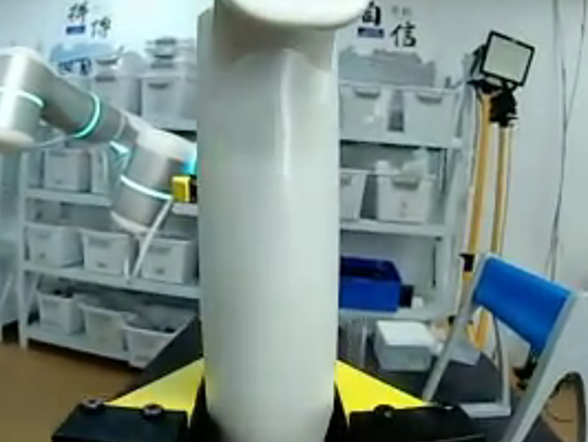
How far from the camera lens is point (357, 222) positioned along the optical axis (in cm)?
215.3

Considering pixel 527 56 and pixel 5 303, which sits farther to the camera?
pixel 5 303

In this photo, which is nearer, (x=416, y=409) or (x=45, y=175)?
(x=416, y=409)

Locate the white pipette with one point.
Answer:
[268, 345]

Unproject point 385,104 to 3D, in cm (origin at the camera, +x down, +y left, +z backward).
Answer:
(-56.0, -44.9, -218.9)

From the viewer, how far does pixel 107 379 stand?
2.233 metres

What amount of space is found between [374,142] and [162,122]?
3.485ft

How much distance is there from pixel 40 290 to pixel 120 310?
655 mm

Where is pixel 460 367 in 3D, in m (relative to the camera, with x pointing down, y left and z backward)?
(0.303, -0.343, -0.881)

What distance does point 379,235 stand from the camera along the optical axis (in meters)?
2.706

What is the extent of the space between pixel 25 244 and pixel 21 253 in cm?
6.4

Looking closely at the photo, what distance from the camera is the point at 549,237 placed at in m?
2.622

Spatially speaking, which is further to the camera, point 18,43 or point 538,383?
point 18,43

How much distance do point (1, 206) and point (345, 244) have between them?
2.192m

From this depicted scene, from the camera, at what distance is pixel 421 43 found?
8.608 ft

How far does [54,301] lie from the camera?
2410 mm

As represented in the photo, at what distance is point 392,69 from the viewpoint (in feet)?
8.660

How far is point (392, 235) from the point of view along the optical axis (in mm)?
2697
